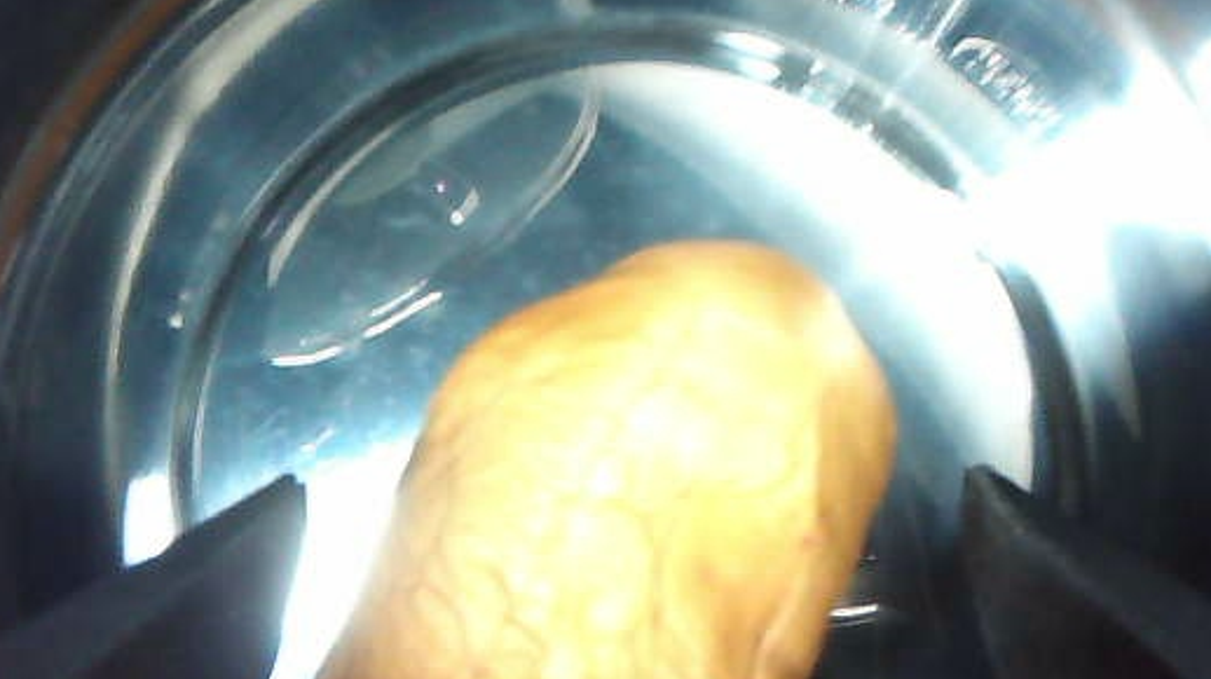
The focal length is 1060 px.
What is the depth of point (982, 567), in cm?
11.9
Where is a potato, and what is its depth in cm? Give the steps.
Position in the image: (645, 483)
Edges: (401, 490), (820, 638)
Apparent size = √((820 - 401)² + (638 - 490)²) = 444 px
True size ≈ 4.1 cm
Depth = focal length · true size / apparent size = 1060 · 4.1 / 444 = 9.8 cm
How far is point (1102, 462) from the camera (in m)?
0.148
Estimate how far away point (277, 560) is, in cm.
11.2
